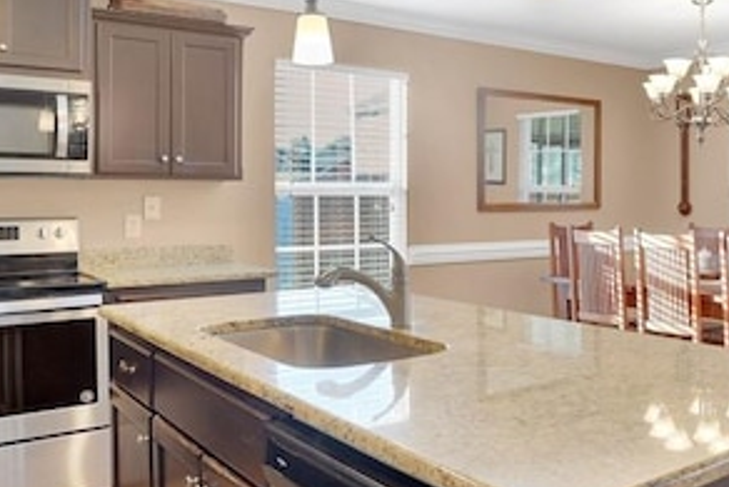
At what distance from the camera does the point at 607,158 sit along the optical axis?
6105 mm

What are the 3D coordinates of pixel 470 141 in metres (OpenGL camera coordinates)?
(0.72, 0.68, -5.43)

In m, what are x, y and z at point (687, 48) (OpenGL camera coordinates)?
(2.44, 1.48, -5.81)

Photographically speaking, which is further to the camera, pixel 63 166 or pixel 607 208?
pixel 607 208

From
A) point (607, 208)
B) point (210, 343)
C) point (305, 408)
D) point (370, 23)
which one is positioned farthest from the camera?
point (607, 208)

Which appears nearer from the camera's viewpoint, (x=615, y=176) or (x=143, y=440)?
(x=143, y=440)

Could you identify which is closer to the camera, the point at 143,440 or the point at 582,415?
the point at 582,415

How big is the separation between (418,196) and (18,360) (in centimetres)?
245

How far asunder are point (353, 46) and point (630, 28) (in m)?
1.86

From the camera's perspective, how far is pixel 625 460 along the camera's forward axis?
1.12 meters

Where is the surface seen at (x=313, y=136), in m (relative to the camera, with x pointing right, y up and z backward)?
(-0.27, 0.63, -4.92)

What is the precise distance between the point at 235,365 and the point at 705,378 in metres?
0.98

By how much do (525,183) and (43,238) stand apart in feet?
9.97

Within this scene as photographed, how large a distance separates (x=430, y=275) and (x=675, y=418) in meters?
4.02

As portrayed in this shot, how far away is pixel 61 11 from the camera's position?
12.6 feet

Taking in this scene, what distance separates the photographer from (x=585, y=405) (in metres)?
1.41

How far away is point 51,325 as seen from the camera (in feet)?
12.1

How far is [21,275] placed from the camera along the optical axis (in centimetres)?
402

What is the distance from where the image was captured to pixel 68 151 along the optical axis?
12.9 feet

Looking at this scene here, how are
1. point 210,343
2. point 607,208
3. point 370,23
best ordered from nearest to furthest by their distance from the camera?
point 210,343, point 370,23, point 607,208

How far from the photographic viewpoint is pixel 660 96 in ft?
14.1

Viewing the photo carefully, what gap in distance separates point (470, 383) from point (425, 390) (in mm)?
101
